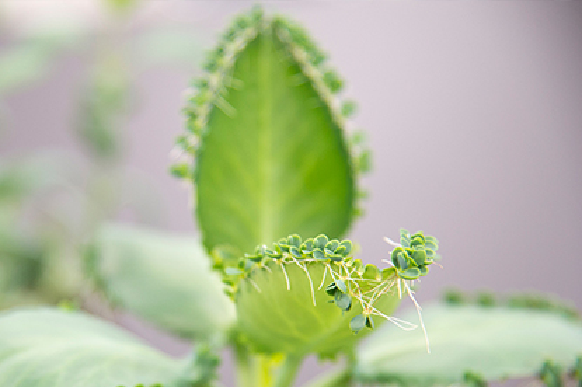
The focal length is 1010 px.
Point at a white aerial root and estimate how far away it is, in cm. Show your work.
Location: (420, 313)
Edge pixels: (403, 279), (429, 354)
Apparent size = sqrt((429 - 403)^2 + (354 - 279)^2) = 79 px
Physical size ≈ 1.7 cm
Distance from the camera = focal length * physical size / apparent size = 1010 * 1.7 / 79 = 21.7 cm
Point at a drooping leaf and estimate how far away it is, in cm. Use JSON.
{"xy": [42, 368], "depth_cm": 26.0}
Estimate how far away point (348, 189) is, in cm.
28.6
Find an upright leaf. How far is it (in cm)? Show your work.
Location: (268, 140)
Edge pixels: (257, 11), (271, 241)
Apparent size = sqrt((271 - 257)^2 + (241 - 11)^2) = 230 px
Physical size ≈ 6.4 cm
Distance from the camera = focal length * physical size / apparent size = 1010 * 6.4 / 230 = 28.1 cm
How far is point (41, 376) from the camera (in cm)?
25.7
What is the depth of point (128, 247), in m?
0.347
